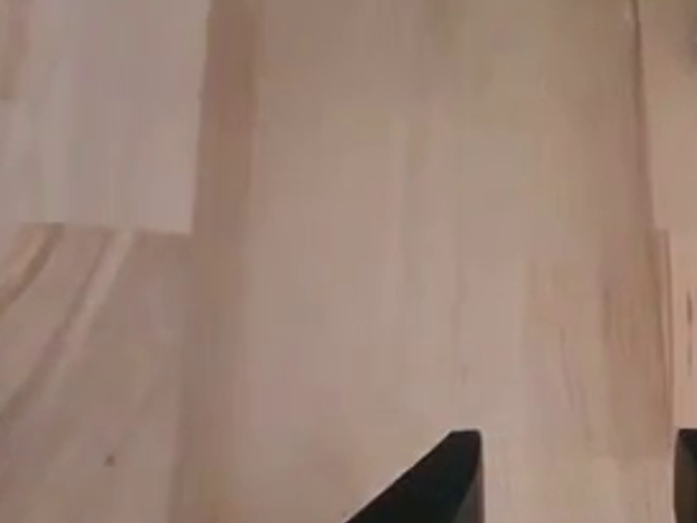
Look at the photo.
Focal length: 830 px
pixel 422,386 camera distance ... 227 millimetres.
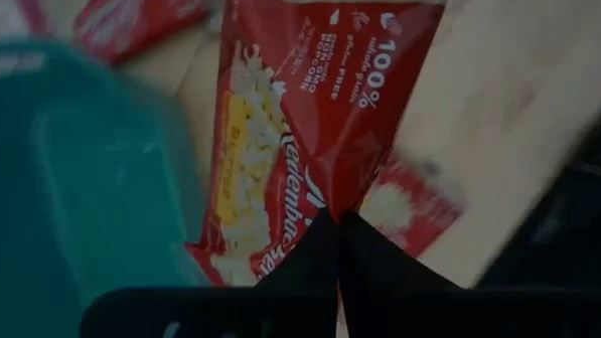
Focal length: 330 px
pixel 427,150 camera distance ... 290 millimetres.
